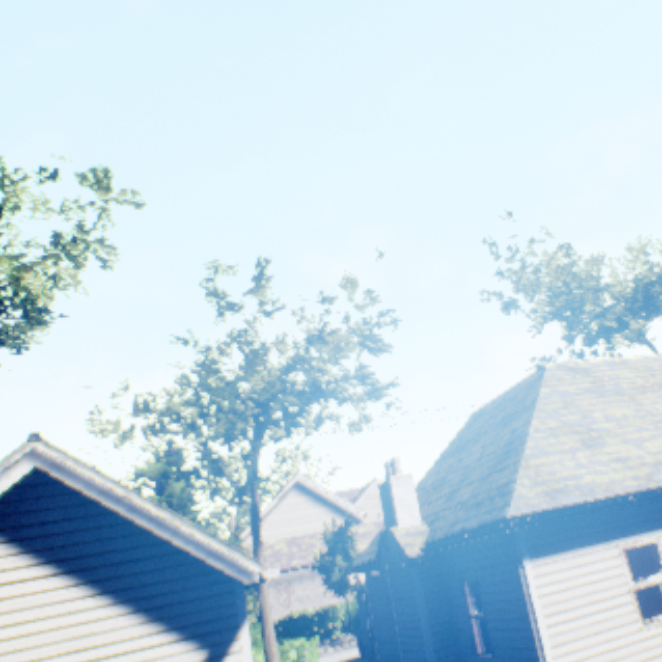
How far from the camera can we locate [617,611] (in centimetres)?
1149

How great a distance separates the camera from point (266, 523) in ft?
186

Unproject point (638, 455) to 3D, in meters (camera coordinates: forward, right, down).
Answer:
(13.63, 6.82, 2.80)

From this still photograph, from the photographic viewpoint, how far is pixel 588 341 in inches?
1416

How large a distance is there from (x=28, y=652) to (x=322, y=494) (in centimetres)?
5008

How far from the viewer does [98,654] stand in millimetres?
9814

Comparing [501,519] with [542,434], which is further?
[542,434]

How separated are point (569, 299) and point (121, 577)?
37978 mm

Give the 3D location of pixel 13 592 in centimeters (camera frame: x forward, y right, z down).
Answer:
(993, -411, 355)

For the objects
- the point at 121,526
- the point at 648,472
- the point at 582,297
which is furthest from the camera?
the point at 582,297

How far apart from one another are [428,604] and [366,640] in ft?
33.7

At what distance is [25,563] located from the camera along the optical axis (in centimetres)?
1009

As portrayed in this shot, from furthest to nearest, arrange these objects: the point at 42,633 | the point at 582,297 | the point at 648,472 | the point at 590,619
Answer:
the point at 582,297
the point at 648,472
the point at 590,619
the point at 42,633

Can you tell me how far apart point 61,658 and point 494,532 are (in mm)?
6833

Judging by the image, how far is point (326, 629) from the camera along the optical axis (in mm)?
43889

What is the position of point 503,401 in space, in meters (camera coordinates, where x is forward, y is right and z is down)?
(20.72, 5.67, 2.34)

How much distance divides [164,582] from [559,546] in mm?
6732

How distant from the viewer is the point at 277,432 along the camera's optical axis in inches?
1081

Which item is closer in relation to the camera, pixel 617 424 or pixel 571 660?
pixel 571 660

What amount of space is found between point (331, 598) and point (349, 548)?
8032 millimetres

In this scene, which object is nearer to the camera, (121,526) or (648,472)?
(121,526)

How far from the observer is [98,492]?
1012 cm

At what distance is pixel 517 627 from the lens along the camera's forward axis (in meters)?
11.8
